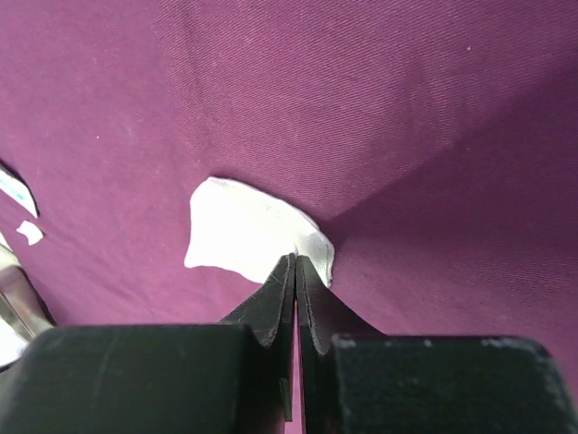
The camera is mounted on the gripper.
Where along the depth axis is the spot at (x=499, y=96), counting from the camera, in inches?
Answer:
3.5 in
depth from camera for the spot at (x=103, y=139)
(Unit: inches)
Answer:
8.3 in
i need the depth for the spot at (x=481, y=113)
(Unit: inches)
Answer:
3.7 in
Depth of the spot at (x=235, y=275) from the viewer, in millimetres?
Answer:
207 mm
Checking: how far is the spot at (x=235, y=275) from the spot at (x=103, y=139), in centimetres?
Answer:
10.9 cm
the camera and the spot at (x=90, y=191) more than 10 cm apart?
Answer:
Yes
